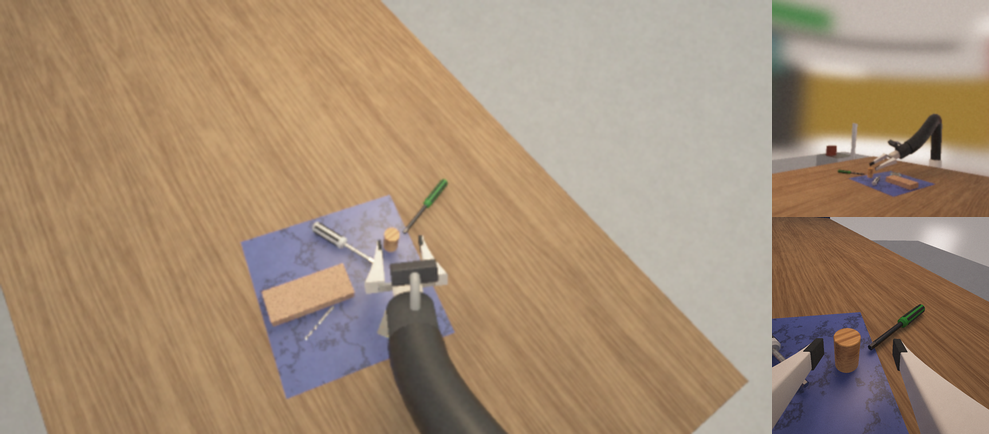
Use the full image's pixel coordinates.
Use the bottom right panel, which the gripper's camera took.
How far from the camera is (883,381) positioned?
0.551 ft

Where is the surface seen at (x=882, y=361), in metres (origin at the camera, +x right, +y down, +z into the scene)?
(0.003, 0.044, 0.190)

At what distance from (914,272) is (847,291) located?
230mm

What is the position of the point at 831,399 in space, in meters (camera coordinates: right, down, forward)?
(-0.047, 0.070, 0.145)

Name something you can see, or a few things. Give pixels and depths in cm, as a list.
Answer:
- cylinder [846,349]: 14.5 cm

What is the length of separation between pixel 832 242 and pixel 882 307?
485 mm

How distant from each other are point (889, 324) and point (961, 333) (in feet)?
0.384

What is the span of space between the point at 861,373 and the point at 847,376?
0.016 m

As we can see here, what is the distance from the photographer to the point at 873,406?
0.480ft

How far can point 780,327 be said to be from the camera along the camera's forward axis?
0.207m

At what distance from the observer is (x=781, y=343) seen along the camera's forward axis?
0.186 meters

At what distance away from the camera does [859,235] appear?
2.586 feet

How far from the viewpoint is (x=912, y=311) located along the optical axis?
258 millimetres

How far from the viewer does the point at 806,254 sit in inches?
18.04

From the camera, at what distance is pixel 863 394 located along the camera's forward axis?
0.503ft
